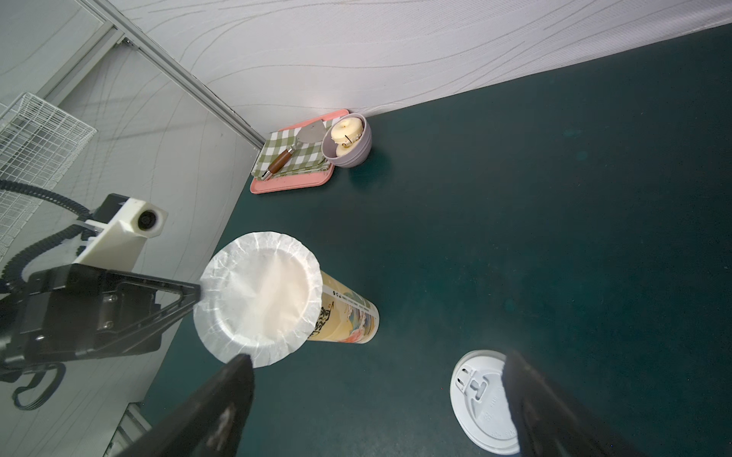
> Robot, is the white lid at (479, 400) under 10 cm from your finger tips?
no
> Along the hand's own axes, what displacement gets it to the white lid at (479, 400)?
right: 12.2 cm, down: 20.4 cm, forward: 11.4 cm
